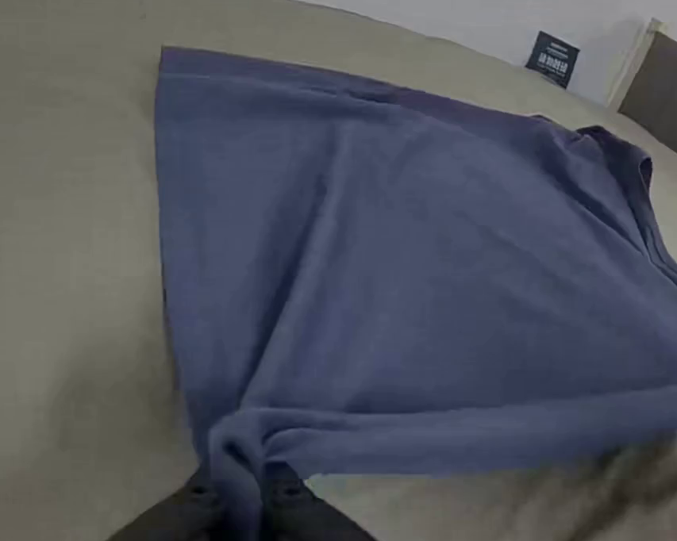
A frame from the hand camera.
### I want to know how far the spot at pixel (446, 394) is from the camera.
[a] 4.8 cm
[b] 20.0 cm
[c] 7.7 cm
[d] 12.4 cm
b

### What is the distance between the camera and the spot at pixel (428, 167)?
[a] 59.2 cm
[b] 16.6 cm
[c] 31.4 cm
c

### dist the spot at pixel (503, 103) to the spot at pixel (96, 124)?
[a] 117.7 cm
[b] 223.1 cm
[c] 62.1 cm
c

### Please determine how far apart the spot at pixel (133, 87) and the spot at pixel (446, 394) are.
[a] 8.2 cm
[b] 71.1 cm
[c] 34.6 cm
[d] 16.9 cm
c

